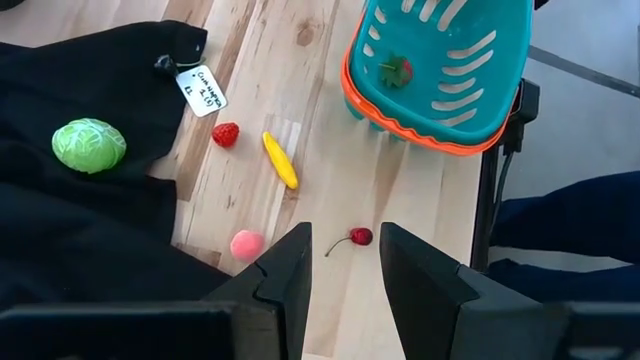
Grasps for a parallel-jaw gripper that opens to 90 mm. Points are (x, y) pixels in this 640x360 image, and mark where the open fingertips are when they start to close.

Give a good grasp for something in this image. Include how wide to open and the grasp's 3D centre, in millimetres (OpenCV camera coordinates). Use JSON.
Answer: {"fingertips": [[156, 81], [176, 52]], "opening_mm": 39, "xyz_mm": [-159, -119, 330]}

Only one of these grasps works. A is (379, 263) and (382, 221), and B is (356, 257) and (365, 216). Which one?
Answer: B

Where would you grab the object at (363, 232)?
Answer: [[341, 233], [378, 240]]

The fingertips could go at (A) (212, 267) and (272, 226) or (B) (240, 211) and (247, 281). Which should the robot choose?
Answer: B

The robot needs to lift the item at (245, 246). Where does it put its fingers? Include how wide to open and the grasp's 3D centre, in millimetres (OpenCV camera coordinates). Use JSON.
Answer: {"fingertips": [[232, 224], [261, 260]], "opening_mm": 45, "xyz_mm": [-75, 59, 322]}

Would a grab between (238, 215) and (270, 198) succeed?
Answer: No

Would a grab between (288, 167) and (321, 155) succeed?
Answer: No

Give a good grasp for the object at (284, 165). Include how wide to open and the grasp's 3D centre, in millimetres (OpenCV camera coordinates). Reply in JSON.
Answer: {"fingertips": [[263, 169], [294, 154]], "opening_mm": 37, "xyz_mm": [-46, -23, 345]}

